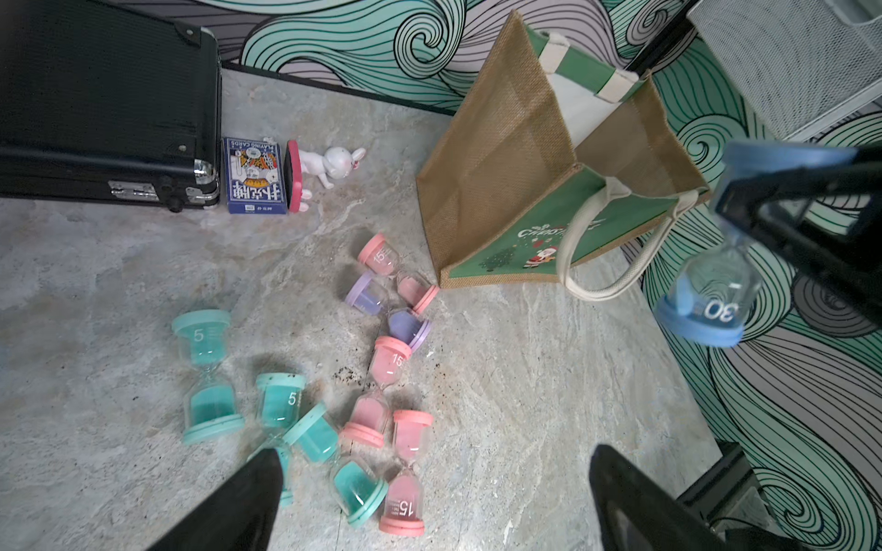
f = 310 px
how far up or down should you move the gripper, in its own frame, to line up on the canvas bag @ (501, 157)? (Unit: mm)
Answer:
50mm up
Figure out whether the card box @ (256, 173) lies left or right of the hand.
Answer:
left
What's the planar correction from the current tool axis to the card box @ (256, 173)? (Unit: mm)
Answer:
210mm left, 30mm up
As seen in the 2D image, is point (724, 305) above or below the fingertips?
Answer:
above
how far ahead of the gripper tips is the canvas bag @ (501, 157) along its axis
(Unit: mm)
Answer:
286mm
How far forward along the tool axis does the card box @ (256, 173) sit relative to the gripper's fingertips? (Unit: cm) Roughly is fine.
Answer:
32cm
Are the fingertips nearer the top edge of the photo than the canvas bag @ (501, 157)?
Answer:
no
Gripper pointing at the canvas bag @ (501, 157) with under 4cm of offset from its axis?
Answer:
no
